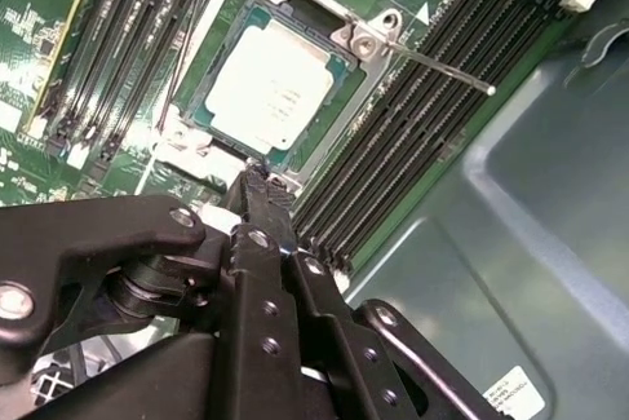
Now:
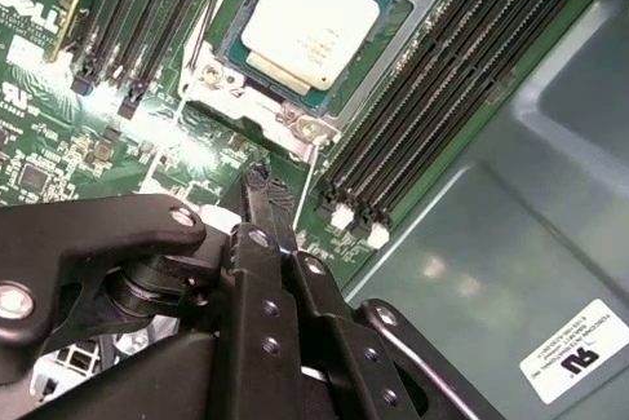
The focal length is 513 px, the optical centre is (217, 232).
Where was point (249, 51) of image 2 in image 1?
[213, 115]
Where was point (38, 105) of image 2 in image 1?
[17, 160]
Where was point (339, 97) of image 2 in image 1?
[299, 155]
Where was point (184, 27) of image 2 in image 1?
[151, 92]
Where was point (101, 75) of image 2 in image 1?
[75, 135]
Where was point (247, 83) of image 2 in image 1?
[212, 143]
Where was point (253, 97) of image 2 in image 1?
[218, 156]
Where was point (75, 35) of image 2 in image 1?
[49, 102]
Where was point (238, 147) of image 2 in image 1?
[206, 199]
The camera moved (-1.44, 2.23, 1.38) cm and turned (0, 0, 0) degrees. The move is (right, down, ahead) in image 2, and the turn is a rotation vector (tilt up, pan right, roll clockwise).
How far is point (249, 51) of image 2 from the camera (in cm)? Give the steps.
In image 1: (213, 115)
Lens distortion: small
Corrected for the turn = (213, 115) rotated by (0, 0, 0) degrees = (213, 115)
Shift in y = 115 - 51 = 64 px
Pixels from centre = 115 - 232 = -117 px
Depth = (focal length · move down - pixels from centre · move ahead) / shift = (513 · 2.23 - (-117) · 1.38) / 64 = (1143.99 - (-161.46)) / 64 = 1305.45 / 64 = 20.4 cm
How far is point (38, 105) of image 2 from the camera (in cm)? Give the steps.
In image 1: (17, 160)
Lens distortion: small
Corrected for the turn = (17, 160) rotated by (0, 0, 0) degrees = (17, 160)
Shift in y = 160 - 105 = 55 px
Pixels from centre = 160 - 232 = -72 px
Depth = (focal length · move down - pixels from centre · move ahead) / shift = (513 · 2.23 - (-72) · 1.38) / 55 = (1143.99 - (-99.36)) / 55 = 1243.35 / 55 = 22.6 cm
